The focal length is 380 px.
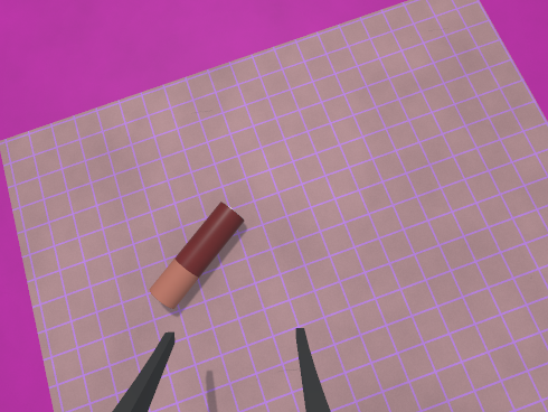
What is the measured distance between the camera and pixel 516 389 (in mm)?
212

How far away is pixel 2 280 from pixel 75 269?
0.046 meters

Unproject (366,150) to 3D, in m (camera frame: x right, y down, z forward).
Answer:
(0.058, -0.035, 0.242)

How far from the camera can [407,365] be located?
0.216 metres

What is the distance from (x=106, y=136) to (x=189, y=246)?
0.325ft

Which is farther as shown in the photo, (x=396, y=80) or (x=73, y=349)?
(x=396, y=80)

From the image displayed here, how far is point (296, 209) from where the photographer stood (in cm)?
23.5

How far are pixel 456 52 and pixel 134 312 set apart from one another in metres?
0.265

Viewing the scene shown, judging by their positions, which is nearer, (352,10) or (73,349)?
(73,349)

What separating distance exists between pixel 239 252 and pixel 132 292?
2.71 inches

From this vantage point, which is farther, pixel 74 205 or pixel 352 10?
pixel 352 10

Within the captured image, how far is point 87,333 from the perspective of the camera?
22.4 centimetres

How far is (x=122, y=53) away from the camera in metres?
0.261

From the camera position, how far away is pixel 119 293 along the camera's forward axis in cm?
22.8

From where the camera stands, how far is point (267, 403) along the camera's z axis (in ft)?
0.702

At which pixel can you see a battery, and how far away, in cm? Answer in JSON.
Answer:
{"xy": [196, 255], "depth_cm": 21.3}

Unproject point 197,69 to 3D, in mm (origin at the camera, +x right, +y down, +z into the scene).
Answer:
(-53, -93, 257)

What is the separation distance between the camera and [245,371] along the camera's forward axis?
21.8 centimetres
